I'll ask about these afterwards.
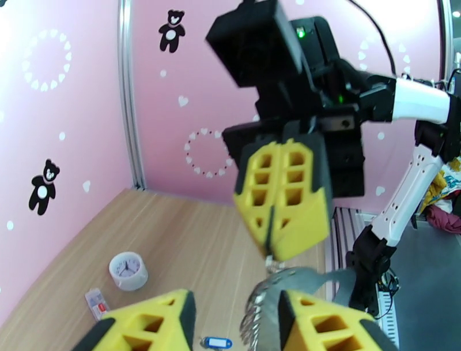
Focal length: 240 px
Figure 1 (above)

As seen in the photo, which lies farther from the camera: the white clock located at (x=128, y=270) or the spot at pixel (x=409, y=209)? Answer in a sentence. Between the white clock located at (x=128, y=270) and the spot at pixel (x=409, y=209), the one lying at greater depth is the white clock located at (x=128, y=270).
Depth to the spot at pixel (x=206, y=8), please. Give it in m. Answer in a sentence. The camera depth at the spot at pixel (x=206, y=8) is 0.569 m.
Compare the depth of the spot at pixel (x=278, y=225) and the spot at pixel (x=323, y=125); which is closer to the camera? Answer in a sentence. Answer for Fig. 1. Of the spot at pixel (x=278, y=225) and the spot at pixel (x=323, y=125), the shallower in depth is the spot at pixel (x=278, y=225).
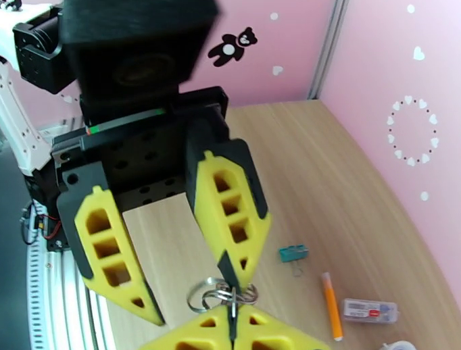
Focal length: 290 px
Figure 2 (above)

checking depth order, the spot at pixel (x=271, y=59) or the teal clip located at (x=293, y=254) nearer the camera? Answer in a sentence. Between the spot at pixel (x=271, y=59) and the teal clip located at (x=293, y=254), the one closer to the camera is the teal clip located at (x=293, y=254).
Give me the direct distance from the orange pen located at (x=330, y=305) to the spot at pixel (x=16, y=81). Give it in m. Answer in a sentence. From the orange pen located at (x=330, y=305) to the spot at pixel (x=16, y=81) it is 0.901 m.
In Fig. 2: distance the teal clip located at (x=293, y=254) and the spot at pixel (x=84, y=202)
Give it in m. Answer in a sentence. The estimated distance from the spot at pixel (x=84, y=202) to the teal clip located at (x=293, y=254) is 0.454 m.
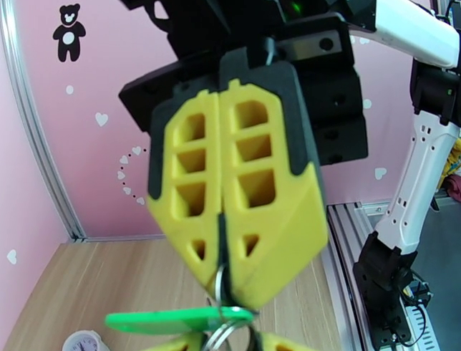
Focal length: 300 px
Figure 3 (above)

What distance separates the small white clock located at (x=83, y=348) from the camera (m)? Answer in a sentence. The camera is separated from the small white clock located at (x=83, y=348) by 0.412 m.
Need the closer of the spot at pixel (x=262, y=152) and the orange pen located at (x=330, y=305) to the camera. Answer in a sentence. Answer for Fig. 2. Of the orange pen located at (x=330, y=305) and the spot at pixel (x=262, y=152), the one nearer the lens is the orange pen located at (x=330, y=305).
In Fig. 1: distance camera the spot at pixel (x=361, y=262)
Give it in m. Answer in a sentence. The z-distance from the camera to the spot at pixel (x=361, y=262) is 0.426 m.
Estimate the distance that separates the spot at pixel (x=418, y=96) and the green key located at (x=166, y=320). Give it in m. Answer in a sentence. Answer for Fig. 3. distance from the spot at pixel (x=418, y=96) to the green key located at (x=166, y=320) is roughly 0.398 m
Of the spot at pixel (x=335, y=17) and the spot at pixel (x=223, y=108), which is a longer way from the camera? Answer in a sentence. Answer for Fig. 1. Comparing how far the spot at pixel (x=335, y=17) and the spot at pixel (x=223, y=108) are from the camera, the farther is the spot at pixel (x=223, y=108).
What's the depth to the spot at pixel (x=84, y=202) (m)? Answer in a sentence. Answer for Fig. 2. Along the camera's viewing axis, the spot at pixel (x=84, y=202) is 0.108 m out.
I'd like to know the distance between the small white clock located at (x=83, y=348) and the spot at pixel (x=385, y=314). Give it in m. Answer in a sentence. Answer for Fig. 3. Measured in 3D, the distance from the small white clock located at (x=83, y=348) to the spot at pixel (x=385, y=314) is 0.526 m.
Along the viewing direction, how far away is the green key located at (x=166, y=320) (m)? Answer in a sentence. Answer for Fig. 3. The camera sees the green key located at (x=166, y=320) at a depth of 0.072 m.
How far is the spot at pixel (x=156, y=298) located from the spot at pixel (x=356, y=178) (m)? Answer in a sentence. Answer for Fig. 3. The direct distance between the spot at pixel (x=156, y=298) and the spot at pixel (x=356, y=178) works out to 0.534 m.
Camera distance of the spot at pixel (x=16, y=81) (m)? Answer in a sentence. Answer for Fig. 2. The spot at pixel (x=16, y=81) lies at roughly 0.555 m from the camera.
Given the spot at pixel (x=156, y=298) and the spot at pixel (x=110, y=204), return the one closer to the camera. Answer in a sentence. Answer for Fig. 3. In the comparison between the spot at pixel (x=156, y=298) and the spot at pixel (x=110, y=204), the closer to the camera is the spot at pixel (x=156, y=298).
